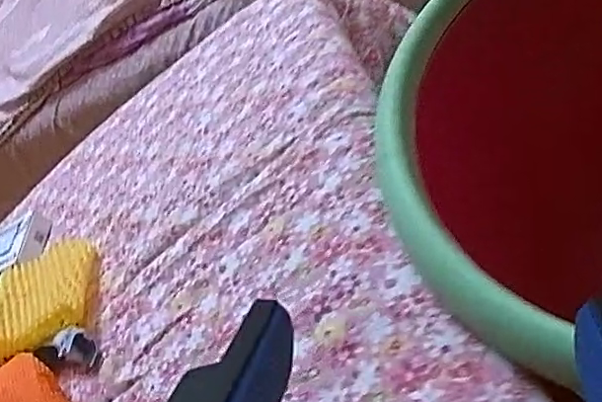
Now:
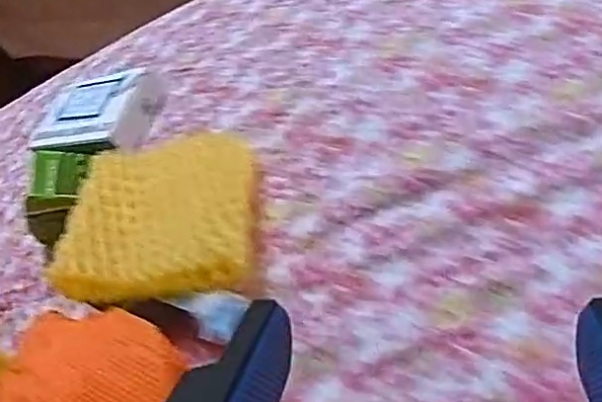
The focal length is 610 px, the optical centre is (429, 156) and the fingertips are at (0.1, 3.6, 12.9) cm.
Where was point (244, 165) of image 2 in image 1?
[83, 253]
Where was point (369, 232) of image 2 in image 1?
[147, 273]
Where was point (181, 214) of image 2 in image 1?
[46, 289]
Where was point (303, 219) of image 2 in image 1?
[118, 278]
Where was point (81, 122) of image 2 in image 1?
[0, 259]
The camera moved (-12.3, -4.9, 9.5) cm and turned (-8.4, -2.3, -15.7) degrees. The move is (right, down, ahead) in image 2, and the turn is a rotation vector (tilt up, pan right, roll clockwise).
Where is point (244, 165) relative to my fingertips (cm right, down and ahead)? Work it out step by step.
Match in image 1: (83, 253)
Lens distortion: too large to triangulate
Depth by eye: about 23.5 cm
Right of the camera: about -7.4 cm
Down from the camera: about 0.4 cm
Offset = (right, down, depth) - fingertips = (-7.4, 0.4, 23.5) - (0.1, 3.6, 12.9) = (-7.5, -3.2, 10.6) cm
Would closing now pinch that exact spot? no
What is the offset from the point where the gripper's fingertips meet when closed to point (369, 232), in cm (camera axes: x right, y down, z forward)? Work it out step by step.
Match in image 1: (147, 273)
Lens distortion: too large to triangulate
Depth by eye: about 21.0 cm
Right of the camera = (x - centre x) * depth / focal length = (369 - 429) * 21.0 / 610 = -2.1 cm
Down from the camera = (y - centre y) * depth / focal length = (232 - 156) * 21.0 / 610 = 2.6 cm
Offset = (right, down, depth) - fingertips = (-2.1, 2.6, 21.0) - (0.1, 3.6, 12.9) = (-2.2, -1.0, 8.1) cm
Would closing now pinch that exact spot? no
